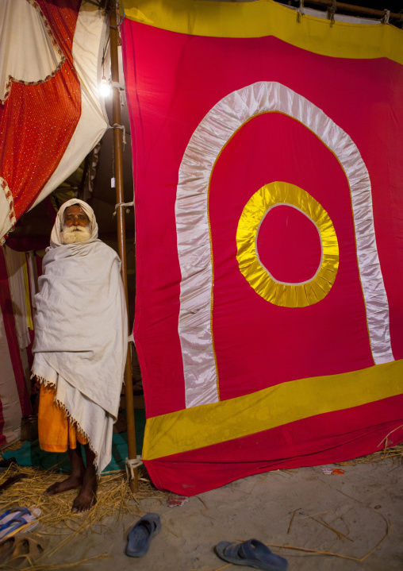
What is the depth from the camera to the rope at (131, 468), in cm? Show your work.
Edges: (140, 455), (129, 480)
Actual size parallel to the image plane: about 15.7 cm
Size in the image = sqrt((140 - 129)^2 + (480 - 455)^2) = 27 px
Focal length: about 360 px
Distance from the camera = focal length * actual size / size in the image = 360 * 15.7 / 27 = 209.3 cm
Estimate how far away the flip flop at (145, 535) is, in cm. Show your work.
Edges: (154, 513), (129, 556)
Actual size parallel to the image plane: about 23.6 cm
Size in the image = sqrt((154 - 129)^2 + (556 - 513)^2) = 50 px
Distance from the camera = focal length * actual size / size in the image = 360 * 23.6 / 50 = 169.9 cm
